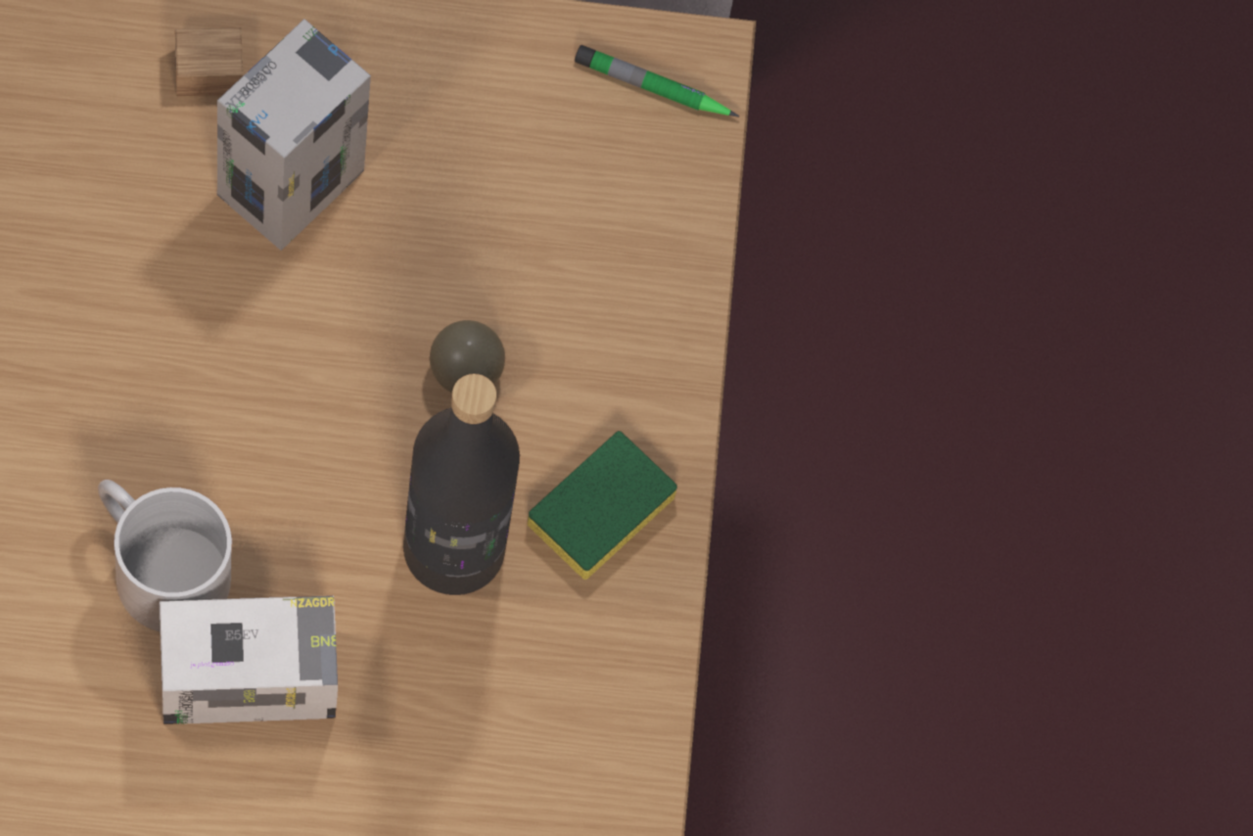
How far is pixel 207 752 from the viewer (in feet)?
11.913

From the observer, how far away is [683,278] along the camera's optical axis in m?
3.800

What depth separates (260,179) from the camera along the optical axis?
3.698m

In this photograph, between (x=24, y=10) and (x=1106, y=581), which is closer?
(x=24, y=10)

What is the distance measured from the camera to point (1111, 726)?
14.762 feet

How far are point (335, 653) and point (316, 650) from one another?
13 mm

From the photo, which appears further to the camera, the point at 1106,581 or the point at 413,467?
the point at 1106,581

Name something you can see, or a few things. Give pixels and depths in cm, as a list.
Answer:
- box (292, 134): 363.4 cm

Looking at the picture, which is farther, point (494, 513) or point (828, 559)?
point (828, 559)

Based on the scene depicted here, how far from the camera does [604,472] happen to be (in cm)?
371.0

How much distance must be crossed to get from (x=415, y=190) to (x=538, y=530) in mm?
295

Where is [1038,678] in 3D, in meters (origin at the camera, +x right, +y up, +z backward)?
(0.371, -0.235, -4.511)

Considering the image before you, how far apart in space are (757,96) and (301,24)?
1100 millimetres

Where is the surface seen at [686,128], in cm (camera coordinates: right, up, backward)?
(4.6, 22.2, -384.7)

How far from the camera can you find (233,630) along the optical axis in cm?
358.6

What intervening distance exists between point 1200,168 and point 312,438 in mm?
1278

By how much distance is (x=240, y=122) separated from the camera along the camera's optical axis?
143.32 inches

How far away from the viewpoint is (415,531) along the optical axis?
11.858 ft
